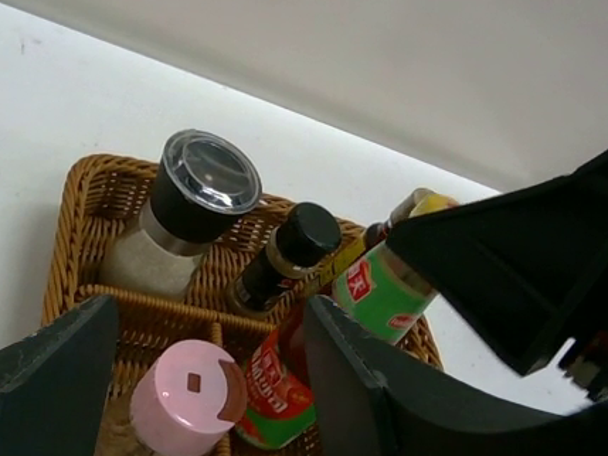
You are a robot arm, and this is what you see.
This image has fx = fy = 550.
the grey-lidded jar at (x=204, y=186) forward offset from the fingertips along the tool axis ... 13.7 cm
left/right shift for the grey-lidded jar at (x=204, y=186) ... Left 0.6 cm
